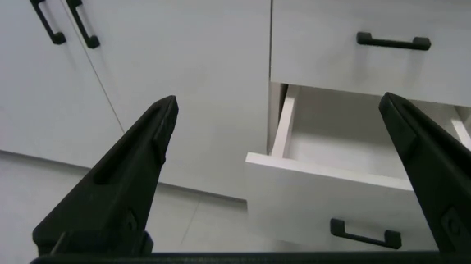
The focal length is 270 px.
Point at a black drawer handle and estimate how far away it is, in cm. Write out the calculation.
Position in the image: (420, 43)
Opposite edges: (356, 38), (431, 44)
Span in the image = √((431 - 356)² + (44 - 38)²) = 75 px
Physical span ≈ 10.6 cm
Distance from the camera = focal length · physical span / span in the image = 270 · 10.6 / 75 = 38.2 cm
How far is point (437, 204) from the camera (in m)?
0.091
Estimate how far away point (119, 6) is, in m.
0.469
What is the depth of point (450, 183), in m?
0.084
